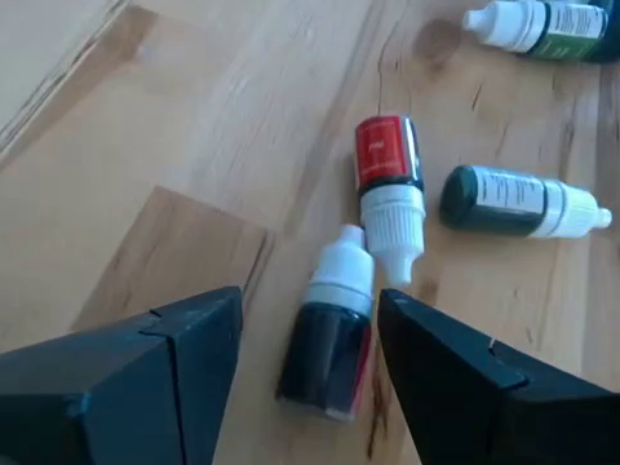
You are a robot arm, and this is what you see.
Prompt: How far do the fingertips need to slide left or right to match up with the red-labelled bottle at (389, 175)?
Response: 2.1 centimeters to the right.

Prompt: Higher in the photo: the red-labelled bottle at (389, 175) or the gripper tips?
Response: The red-labelled bottle at (389, 175).

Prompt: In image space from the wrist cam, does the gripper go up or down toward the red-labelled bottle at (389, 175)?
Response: Up.

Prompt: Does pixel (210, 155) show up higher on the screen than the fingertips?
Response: Yes.

